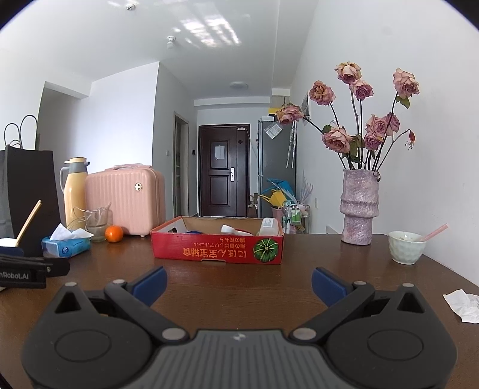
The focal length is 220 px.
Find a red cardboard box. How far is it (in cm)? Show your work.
Pixel: (212, 245)
Endpoints: (150, 237), (283, 242)
Size in pixels = √((283 − 150)² + (242 − 237)²) = 133 px
Physical size ≈ 32.4 cm
Depth = focal length × physical size / size in pixels = 220 × 32.4 / 133 = 53.6 cm
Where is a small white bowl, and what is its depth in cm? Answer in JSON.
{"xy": [406, 251], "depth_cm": 44.1}
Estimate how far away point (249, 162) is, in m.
4.872
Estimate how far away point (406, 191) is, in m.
0.632
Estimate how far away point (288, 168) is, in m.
3.173
